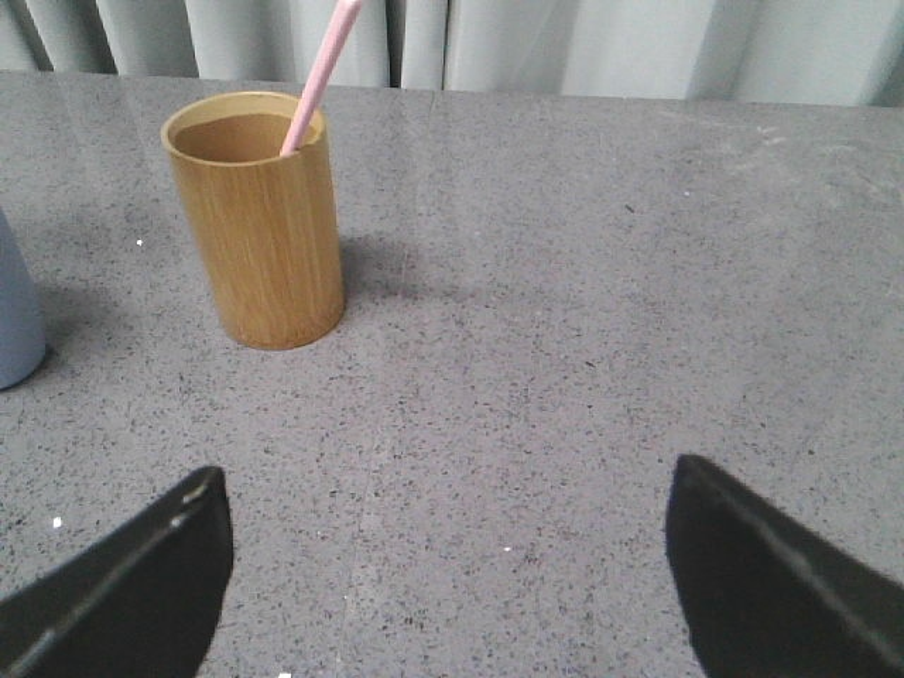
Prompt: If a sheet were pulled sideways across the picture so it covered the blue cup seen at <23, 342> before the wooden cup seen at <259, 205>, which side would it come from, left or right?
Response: left

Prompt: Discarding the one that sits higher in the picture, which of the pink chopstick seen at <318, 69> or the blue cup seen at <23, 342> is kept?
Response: the blue cup

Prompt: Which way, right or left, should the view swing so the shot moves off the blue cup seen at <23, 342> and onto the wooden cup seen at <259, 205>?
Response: right

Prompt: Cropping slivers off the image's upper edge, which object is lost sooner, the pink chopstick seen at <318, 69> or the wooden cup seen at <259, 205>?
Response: the pink chopstick

